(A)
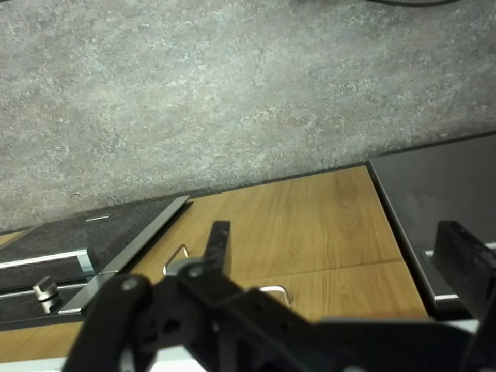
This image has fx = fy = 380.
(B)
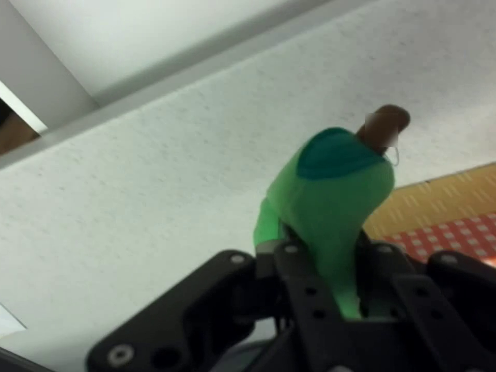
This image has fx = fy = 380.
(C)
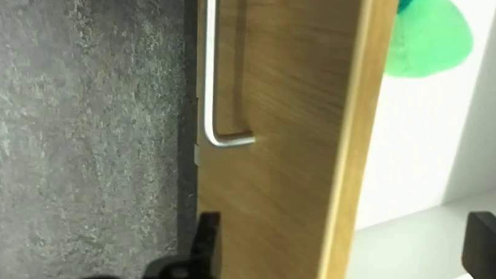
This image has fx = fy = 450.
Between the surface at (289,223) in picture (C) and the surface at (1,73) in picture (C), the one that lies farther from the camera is the surface at (1,73) in picture (C).
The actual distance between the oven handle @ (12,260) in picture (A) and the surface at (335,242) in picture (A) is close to 0.698 metres.
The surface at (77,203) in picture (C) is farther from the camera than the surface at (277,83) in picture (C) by 0.806 metres.
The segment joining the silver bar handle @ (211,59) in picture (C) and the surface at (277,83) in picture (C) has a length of 0.037 metres.
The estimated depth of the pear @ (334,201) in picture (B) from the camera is 0.139 metres.
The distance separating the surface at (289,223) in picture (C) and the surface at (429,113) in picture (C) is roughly 0.244 metres.
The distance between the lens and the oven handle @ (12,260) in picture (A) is 0.844 metres.
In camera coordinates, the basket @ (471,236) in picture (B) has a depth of 0.253 metres.
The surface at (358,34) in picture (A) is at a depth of 1.129 metres.
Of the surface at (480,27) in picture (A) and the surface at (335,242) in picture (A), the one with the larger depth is the surface at (480,27) in picture (A).
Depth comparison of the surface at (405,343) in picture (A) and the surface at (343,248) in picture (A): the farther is the surface at (343,248) in picture (A).
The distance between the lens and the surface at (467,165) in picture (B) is 0.312 metres.
